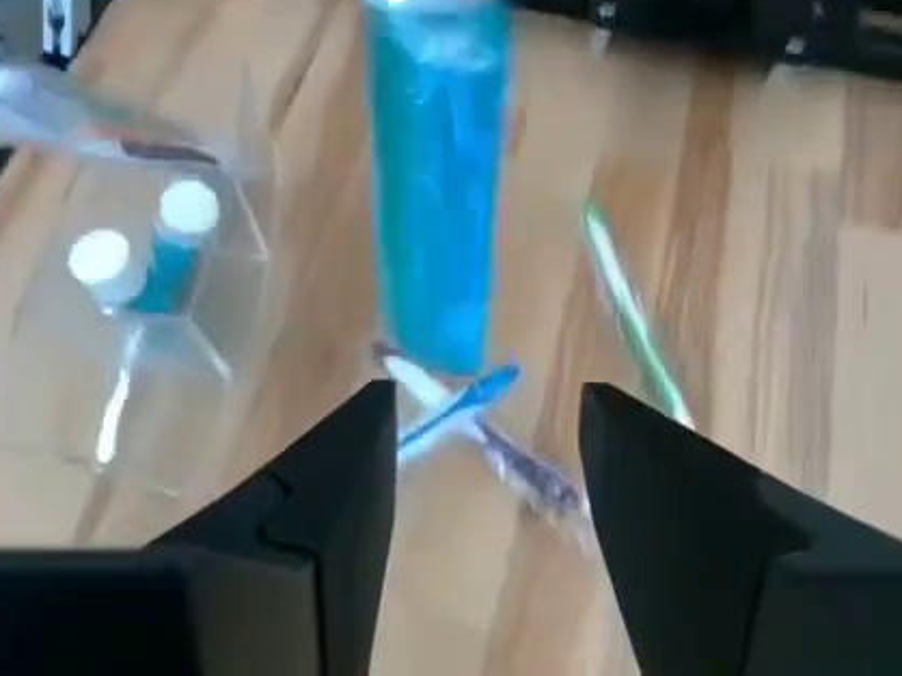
Cropping away the half of the image with the white cap at 104,268, which half would be kept, right or left? right
Would shifting the gripper to the left, as the camera sees it, shrink its sideways misalignment with the white cap at 104,268? yes
